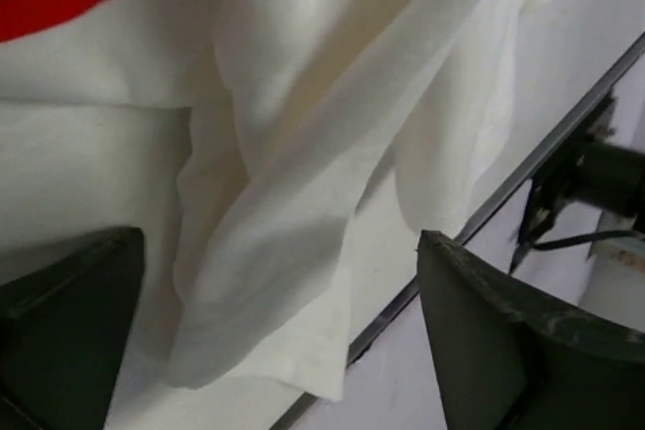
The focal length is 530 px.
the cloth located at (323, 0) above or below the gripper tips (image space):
above
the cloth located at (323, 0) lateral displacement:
1.0 cm to the right
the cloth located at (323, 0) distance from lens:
9.0 cm
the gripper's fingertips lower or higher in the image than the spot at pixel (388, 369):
higher
